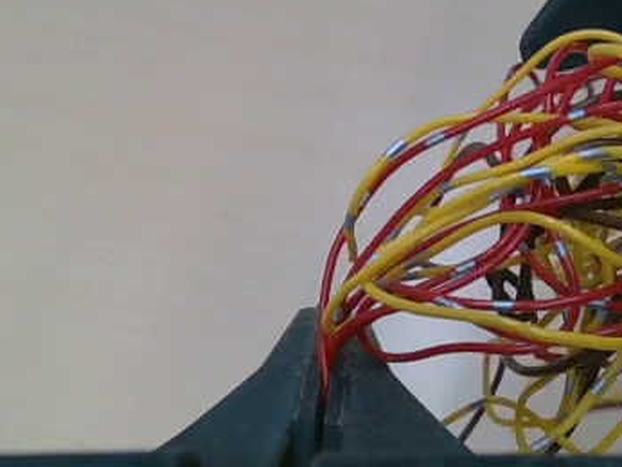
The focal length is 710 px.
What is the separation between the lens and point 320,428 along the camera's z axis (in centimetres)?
8.9

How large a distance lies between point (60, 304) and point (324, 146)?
16.6 centimetres

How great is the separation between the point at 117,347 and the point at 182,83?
0.16 meters

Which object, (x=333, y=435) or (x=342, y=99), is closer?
(x=333, y=435)

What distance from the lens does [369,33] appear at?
417 millimetres

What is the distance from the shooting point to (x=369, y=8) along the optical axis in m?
0.42

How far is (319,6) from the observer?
432 millimetres

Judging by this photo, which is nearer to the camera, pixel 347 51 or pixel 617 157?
pixel 617 157

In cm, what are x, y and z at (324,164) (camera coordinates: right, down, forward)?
(0.8, -3.8, 38.8)

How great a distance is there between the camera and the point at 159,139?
41.6cm

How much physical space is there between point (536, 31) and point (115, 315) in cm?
27.5

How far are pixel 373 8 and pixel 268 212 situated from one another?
0.14 m

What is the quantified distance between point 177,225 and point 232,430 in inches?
12.33

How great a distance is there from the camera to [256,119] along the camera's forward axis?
1.339 ft

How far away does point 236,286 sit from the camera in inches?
14.53

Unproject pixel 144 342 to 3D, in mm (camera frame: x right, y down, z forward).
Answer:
(-85, 56, 367)

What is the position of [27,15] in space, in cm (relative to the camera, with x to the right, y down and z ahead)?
(-18.5, -14.3, 47.5)

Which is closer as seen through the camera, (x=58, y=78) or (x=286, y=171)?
(x=286, y=171)

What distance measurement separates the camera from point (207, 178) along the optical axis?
39.8 cm

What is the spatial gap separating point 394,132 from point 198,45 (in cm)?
13.8

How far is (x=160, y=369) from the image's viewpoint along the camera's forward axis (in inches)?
14.14

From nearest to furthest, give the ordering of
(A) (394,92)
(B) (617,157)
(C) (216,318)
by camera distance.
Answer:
(B) (617,157)
(C) (216,318)
(A) (394,92)

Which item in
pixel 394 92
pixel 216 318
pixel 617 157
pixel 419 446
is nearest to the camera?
pixel 419 446
